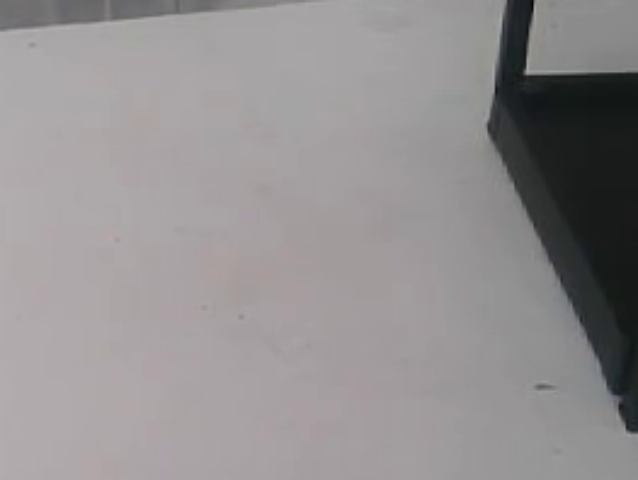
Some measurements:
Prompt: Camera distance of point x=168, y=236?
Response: 21.4 inches from the camera.

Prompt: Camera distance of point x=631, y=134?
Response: 24.1 inches from the camera.

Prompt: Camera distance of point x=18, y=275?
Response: 20.2 inches from the camera.

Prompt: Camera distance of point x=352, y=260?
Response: 21.0 inches from the camera.

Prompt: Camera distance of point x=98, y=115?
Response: 25.7 inches from the camera.

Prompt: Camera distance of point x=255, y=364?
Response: 18.2 inches from the camera.

